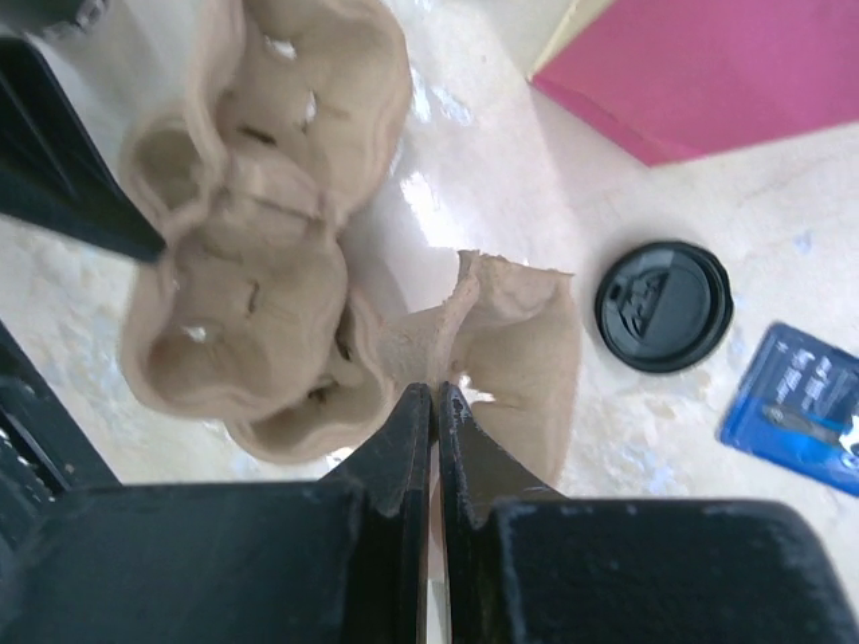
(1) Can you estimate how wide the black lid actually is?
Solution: roughly 90 millimeters
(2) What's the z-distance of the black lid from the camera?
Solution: roughly 368 millimeters
